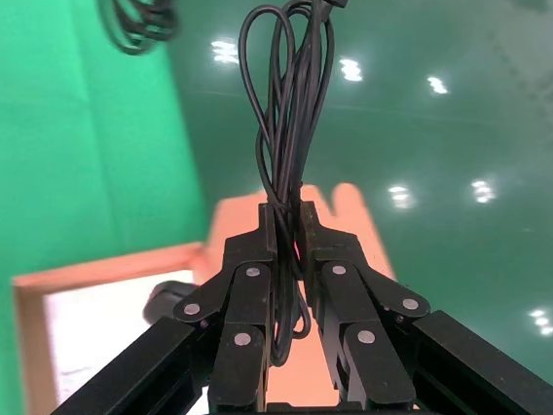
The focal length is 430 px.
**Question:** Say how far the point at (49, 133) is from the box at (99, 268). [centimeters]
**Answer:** 17.9cm.

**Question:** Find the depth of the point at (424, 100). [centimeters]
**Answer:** 76.3cm.

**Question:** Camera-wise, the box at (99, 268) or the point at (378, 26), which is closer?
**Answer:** The box at (99, 268).

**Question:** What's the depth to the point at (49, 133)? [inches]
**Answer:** 18.4in.

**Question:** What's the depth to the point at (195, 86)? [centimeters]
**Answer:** 61.1cm.

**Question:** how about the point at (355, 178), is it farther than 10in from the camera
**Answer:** Yes.

